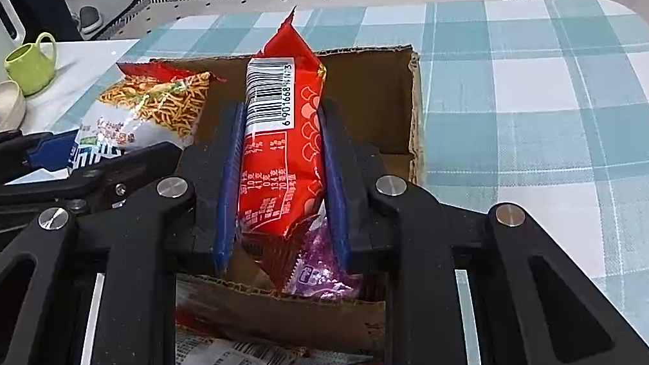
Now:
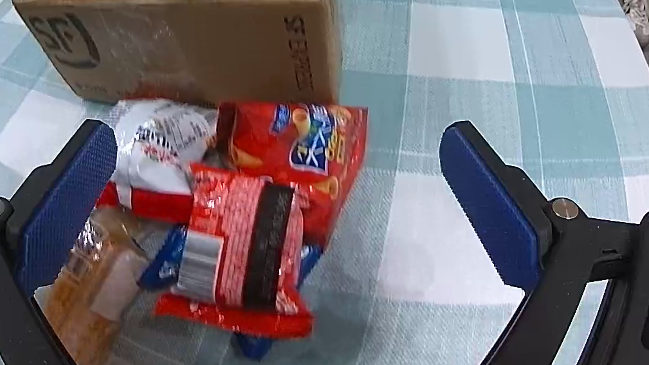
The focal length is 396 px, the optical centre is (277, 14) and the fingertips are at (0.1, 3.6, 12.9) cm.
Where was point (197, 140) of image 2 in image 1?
out of view
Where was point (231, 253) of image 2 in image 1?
out of view
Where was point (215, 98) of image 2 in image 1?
[282, 337]
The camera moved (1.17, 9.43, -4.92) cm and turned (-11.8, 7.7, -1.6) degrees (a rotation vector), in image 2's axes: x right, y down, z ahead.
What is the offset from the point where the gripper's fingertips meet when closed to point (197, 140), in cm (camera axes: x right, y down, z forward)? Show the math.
In image 1: out of view, so can't triangulate
Depth by eye ≈ 22.9 cm
Right of the camera ≈ -4.9 cm
Down from the camera ≈ 7.6 cm
Offset = (right, down, depth) − fingertips = (-4.9, 7.6, 22.9) − (0.1, 3.6, 12.9) = (-5.0, 4.0, 10.0) cm
Would the fingertips close on that exact spot? no
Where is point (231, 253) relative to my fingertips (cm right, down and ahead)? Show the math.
In image 1: out of view, so can't triangulate
Depth by eye ≈ 14.8 cm
Right of the camera ≈ -2.0 cm
Down from the camera ≈ 10.3 cm
Offset = (right, down, depth) − fingertips = (-2.0, 10.3, 14.8) − (0.1, 3.6, 12.9) = (-2.1, 6.7, 1.9) cm
Would the fingertips close on that exact spot? no
